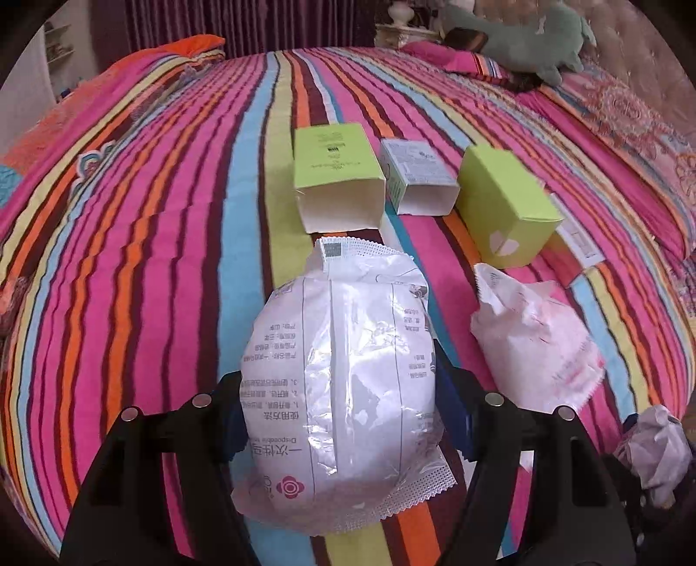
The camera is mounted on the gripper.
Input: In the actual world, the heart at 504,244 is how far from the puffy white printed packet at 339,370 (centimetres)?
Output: The distance is about 14.0cm.
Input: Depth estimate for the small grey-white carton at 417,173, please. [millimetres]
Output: The depth is 186mm.
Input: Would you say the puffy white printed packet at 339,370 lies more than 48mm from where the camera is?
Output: yes
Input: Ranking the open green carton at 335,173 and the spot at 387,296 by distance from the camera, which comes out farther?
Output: The open green carton at 335,173 is deeper.
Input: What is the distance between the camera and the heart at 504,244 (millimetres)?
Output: Roughly 154mm from the viewpoint.
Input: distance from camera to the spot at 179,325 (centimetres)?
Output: I'd say 14.4cm.
